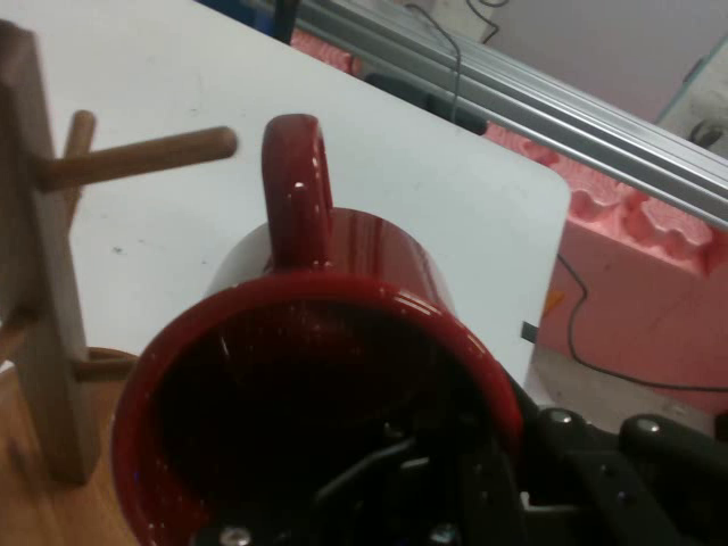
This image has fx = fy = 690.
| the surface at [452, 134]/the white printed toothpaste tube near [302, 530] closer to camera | Not in view. |
| the peg near [148, 156] → the surface at [464, 267] length | 44.5 cm. |
